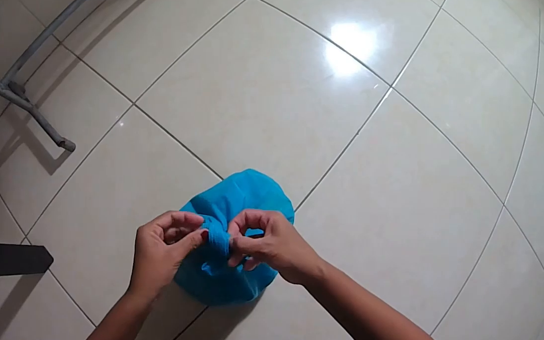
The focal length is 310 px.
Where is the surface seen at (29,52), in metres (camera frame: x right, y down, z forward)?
(-0.460, -0.250, 0.430)

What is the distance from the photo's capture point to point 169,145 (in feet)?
1.905

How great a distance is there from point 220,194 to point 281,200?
10.6cm

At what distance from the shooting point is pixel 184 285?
0.467 metres

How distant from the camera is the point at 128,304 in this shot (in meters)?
0.286

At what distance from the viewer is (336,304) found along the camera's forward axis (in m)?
0.316

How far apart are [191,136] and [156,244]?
1.003 ft

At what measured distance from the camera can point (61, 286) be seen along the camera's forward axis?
49.1cm

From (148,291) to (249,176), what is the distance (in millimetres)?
234

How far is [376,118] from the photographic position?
0.614 metres

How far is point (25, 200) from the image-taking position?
0.651 m

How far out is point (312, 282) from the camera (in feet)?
1.066

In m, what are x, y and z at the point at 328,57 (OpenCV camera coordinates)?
(0.132, -0.247, 0.639)

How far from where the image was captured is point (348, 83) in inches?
24.64

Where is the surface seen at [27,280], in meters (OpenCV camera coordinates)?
(-0.532, 0.243, 0.483)
